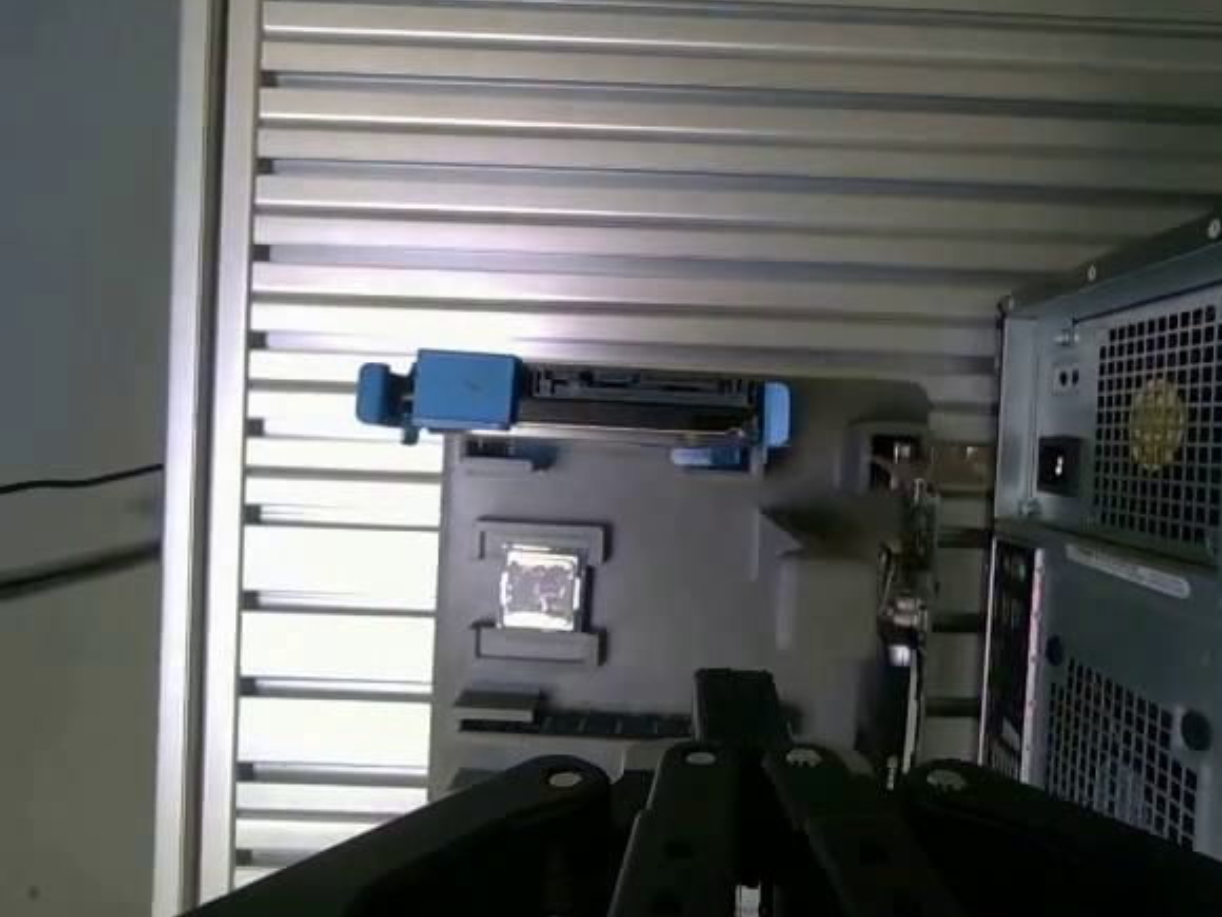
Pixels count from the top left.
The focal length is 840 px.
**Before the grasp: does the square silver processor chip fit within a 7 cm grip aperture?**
yes

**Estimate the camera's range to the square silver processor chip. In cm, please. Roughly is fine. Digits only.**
36

